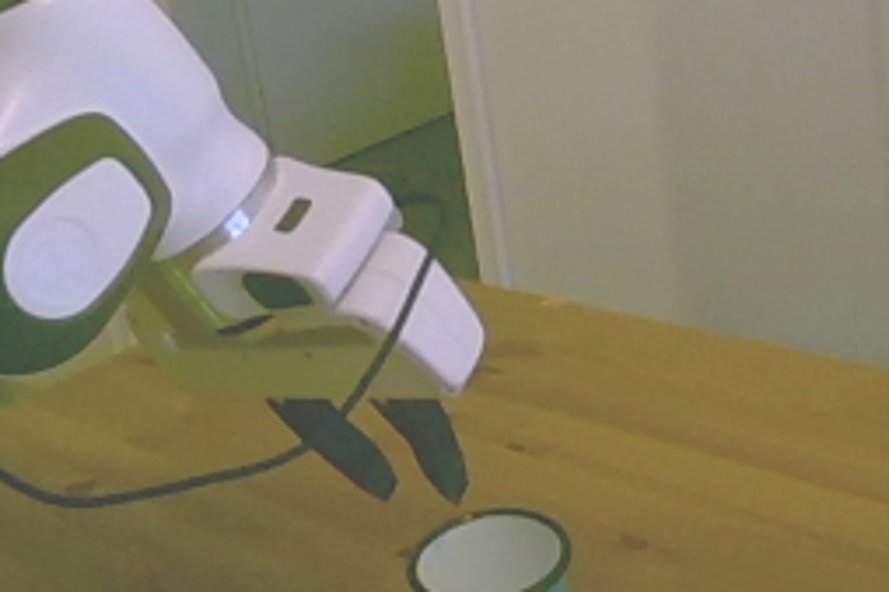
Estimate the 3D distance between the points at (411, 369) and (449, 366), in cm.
2.1
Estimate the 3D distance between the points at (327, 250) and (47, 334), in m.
0.123
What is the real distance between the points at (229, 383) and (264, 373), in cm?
3.4
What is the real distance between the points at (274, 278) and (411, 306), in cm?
6.2
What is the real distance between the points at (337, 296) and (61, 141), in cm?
13.6
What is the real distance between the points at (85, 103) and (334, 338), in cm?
16.7
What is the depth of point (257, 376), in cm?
71.4
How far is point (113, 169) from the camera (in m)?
0.561
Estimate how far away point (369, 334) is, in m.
0.646
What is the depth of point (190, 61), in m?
0.616
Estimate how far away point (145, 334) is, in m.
0.732
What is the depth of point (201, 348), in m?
0.719
